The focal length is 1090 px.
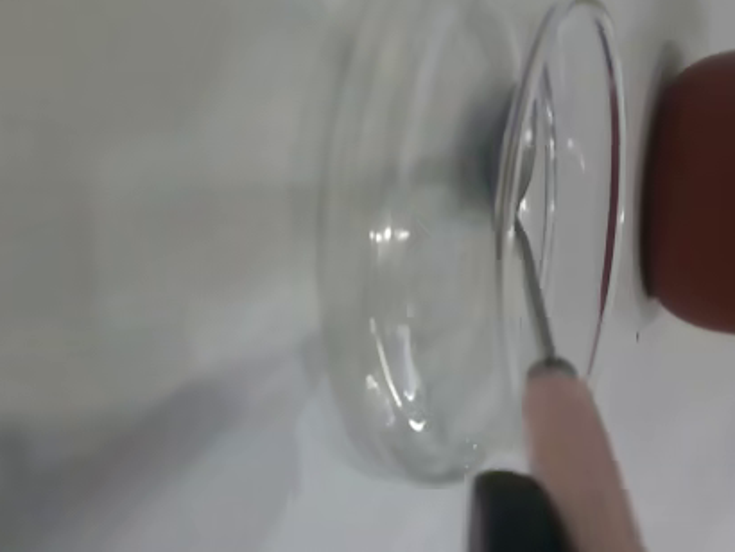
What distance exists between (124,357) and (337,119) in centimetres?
5.8

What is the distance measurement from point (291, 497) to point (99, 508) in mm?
45

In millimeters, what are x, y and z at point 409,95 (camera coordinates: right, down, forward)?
(7, -31, 188)

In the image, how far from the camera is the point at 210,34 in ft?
0.44

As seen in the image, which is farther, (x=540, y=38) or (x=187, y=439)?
(x=540, y=38)

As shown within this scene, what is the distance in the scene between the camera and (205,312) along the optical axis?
138 millimetres

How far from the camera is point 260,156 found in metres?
0.15

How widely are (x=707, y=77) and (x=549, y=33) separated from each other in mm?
131

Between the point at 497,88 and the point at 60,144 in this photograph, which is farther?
the point at 497,88

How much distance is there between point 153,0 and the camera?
0.405 ft

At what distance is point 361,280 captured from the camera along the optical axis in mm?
177

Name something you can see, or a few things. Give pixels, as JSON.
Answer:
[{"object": "handle", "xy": [597, 524]}]

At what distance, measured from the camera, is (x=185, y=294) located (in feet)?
0.44

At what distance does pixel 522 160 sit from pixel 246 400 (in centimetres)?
11.4

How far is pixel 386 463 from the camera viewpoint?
0.19 metres

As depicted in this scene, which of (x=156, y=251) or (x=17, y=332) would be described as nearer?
(x=17, y=332)

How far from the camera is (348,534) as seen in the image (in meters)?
0.18

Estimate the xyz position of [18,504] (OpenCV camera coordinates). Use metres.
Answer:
(-0.035, 0.023, 0.109)
